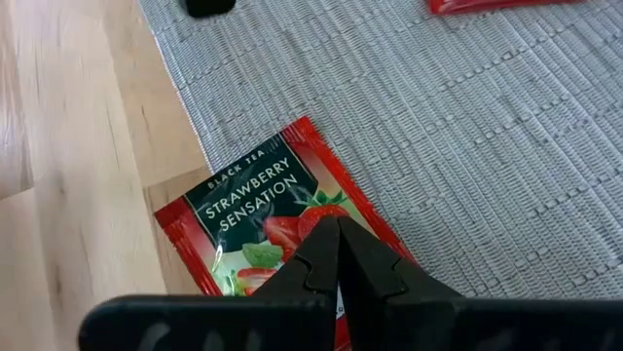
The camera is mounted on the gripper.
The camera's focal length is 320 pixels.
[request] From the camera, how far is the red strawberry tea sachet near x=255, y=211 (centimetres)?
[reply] around 12.1 cm
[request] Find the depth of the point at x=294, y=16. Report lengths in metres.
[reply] around 0.152 m
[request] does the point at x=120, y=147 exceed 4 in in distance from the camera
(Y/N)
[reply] Y
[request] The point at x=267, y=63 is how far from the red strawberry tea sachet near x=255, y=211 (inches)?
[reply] around 2.8 in
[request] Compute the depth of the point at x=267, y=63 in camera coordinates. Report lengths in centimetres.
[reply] around 14.8 cm
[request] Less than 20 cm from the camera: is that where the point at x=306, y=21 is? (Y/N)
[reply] Y
